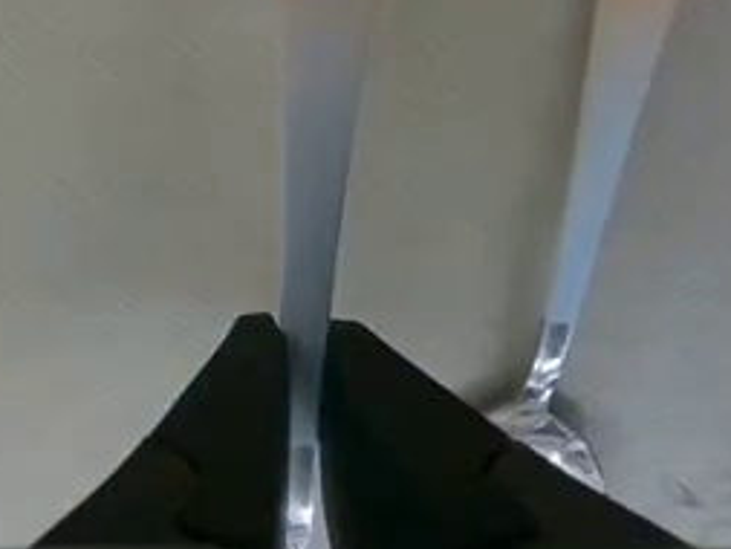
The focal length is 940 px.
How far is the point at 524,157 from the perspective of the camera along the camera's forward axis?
0.424ft

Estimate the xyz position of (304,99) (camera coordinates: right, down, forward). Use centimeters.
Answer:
(-0.8, -2.3, 12.1)

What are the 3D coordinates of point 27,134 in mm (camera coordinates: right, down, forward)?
(-46, -19, 122)

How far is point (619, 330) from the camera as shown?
0.149 metres

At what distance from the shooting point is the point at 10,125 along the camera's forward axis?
12.0 cm

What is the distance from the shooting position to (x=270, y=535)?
0.064m

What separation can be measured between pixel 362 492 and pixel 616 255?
7.1cm

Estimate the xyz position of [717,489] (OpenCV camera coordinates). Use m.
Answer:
(0.058, 0.036, 0.173)

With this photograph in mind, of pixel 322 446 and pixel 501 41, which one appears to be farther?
pixel 501 41

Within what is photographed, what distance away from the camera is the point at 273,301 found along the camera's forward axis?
0.474 feet

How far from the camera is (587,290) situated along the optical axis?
0.471 ft

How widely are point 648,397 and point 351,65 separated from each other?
0.076 metres

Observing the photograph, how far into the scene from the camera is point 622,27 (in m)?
0.120

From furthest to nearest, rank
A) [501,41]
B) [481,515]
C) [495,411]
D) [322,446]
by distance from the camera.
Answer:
[495,411]
[501,41]
[322,446]
[481,515]

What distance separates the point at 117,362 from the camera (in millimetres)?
151

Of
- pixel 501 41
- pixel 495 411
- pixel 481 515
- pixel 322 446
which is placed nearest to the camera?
pixel 481 515

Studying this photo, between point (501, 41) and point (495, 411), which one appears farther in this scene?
point (495, 411)

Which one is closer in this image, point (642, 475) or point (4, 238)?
point (4, 238)

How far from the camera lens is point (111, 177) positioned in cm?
12.7

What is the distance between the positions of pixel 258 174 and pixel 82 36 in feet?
0.101

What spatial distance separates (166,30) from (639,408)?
97 mm

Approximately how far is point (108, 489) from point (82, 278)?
0.081 meters

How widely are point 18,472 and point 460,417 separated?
115mm
